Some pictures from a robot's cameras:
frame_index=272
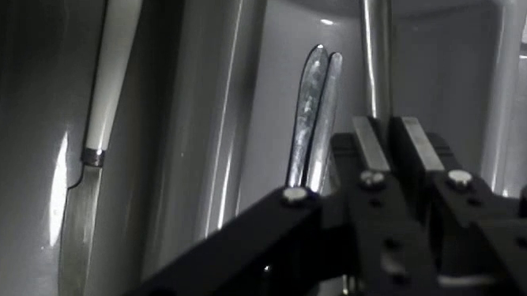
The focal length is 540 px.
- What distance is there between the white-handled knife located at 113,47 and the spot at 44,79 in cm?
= 4.0
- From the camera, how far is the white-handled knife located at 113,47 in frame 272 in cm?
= 30.3
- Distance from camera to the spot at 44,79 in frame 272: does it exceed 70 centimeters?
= no
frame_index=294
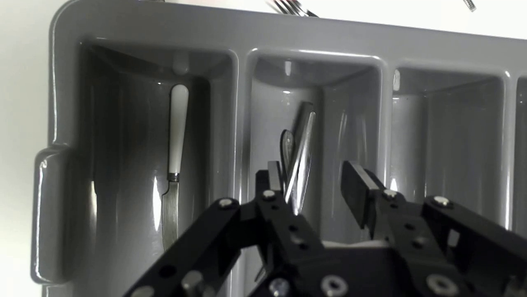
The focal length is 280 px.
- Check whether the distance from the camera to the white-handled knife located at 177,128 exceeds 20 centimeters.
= yes
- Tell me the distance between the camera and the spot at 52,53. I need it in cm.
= 20.2
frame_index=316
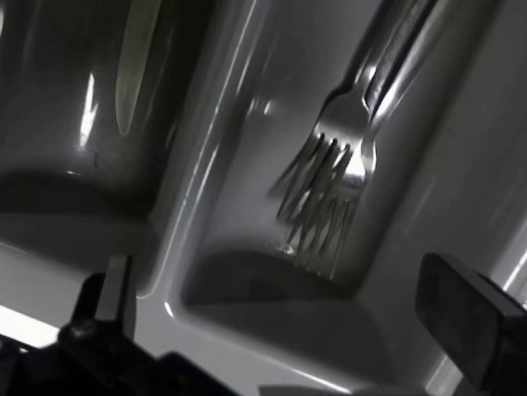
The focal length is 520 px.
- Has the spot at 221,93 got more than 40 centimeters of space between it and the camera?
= no
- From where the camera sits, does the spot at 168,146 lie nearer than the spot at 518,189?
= no
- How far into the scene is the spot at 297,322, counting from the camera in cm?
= 26.6
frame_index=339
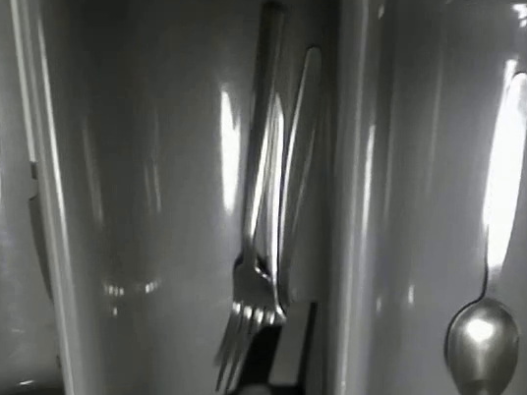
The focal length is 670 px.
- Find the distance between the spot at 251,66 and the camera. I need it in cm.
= 34.2
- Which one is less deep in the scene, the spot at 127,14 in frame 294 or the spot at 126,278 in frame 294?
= spot at 127,14 in frame 294
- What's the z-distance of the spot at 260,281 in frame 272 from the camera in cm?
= 10.7
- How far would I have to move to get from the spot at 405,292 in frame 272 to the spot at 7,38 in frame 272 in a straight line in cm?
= 24.2
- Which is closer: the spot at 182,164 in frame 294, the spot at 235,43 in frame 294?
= spot at 235,43 in frame 294
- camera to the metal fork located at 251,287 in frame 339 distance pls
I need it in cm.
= 37.5
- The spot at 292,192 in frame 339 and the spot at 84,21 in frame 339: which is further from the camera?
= spot at 292,192 in frame 339
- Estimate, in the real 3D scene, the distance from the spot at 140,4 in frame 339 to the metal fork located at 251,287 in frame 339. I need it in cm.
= 15.4
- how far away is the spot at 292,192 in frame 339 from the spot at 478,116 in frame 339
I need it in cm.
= 10.3
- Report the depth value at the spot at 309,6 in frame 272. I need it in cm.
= 30.9
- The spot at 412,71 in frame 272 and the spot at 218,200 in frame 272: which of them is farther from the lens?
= spot at 412,71 in frame 272
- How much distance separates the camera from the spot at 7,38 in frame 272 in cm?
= 26.3
